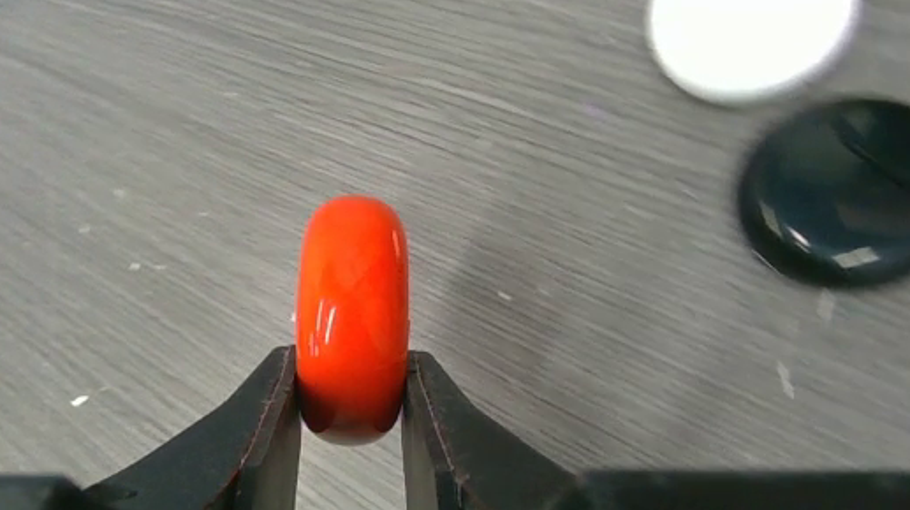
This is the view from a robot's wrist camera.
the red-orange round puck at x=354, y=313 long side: 4.8 cm
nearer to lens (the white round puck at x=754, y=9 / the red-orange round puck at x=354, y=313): the red-orange round puck
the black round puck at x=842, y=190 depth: 16.2 cm
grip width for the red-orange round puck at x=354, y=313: 2.1 cm
